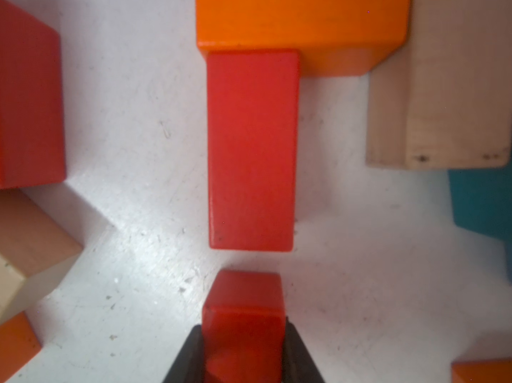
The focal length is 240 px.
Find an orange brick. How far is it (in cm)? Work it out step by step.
Position in the image: (344, 25)
Endpoints: (196, 31), (406, 31)
Size in the image = 406 - 196 = 210 px
True size ≈ 6.0 cm
Distance from the camera = focal length * true size / size in the image = 240 * 6.0 / 210 = 6.9 cm
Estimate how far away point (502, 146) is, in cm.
7.0
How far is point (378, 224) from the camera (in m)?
0.106
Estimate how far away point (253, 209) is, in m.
0.079
